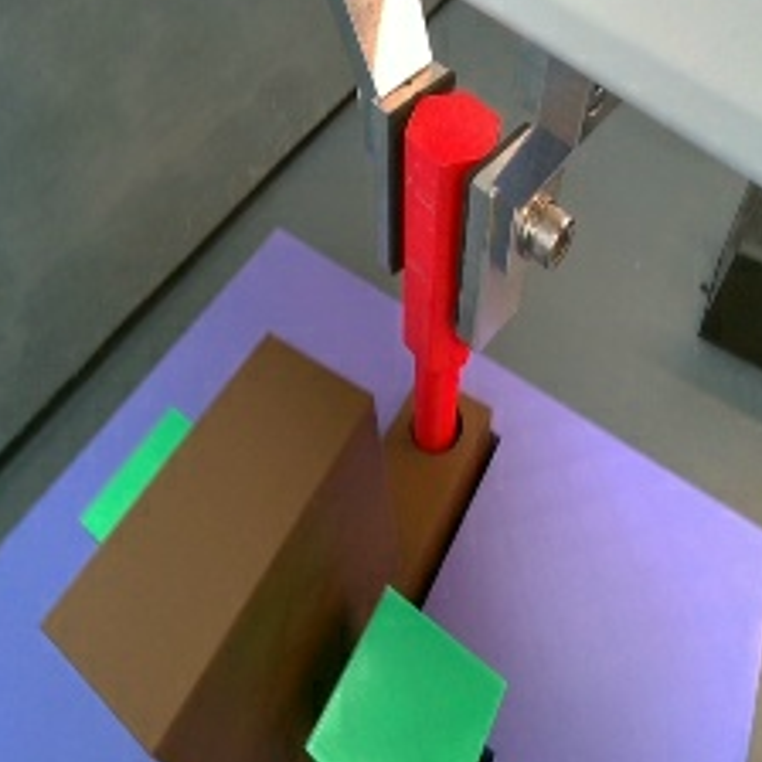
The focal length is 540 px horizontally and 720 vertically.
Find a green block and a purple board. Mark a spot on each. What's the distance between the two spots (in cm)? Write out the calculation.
Green block: pixel (406, 729), depth ≈ 10.6 cm
Purple board: pixel (624, 610), depth ≈ 17.1 cm
Offset in the image plane ≈ 7.0 cm
Depth offset = 17.1 - 10.6 = 6.5 cm
Total distance = √(offset in the image plane² + depth offset²) = √(7.0² + 6.5²) = 9.6 cm
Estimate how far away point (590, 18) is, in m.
0.068
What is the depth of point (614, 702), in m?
0.158
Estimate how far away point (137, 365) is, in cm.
28.5
